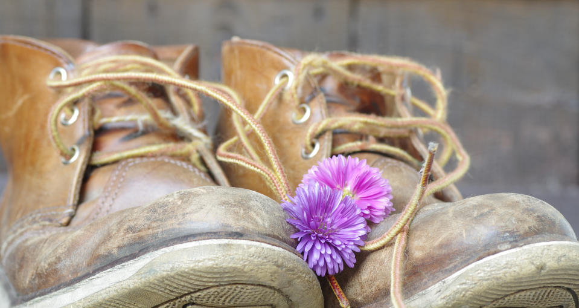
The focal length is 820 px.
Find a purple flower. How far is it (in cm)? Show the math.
Pixel: (326, 227)
Edges: (305, 185), (343, 268)
Apparent size = sqrt((343 - 305)^2 + (268 - 185)^2) = 91 px
Physical size: about 3.7 cm
Depth = focal length * physical size / apparent size = 820 * 3.7 / 91 = 33.3 cm
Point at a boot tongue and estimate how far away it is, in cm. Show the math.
Pixel: (126, 104)
Edges: (118, 42), (132, 147)
Apparent size = sqrt((132 - 118)^2 + (147 - 42)^2) = 106 px
Physical size: about 5.3 cm
Depth = focal length * physical size / apparent size = 820 * 5.3 / 106 = 41.0 cm
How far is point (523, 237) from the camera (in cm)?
30.2
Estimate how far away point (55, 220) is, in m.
0.378
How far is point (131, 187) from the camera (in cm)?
37.4
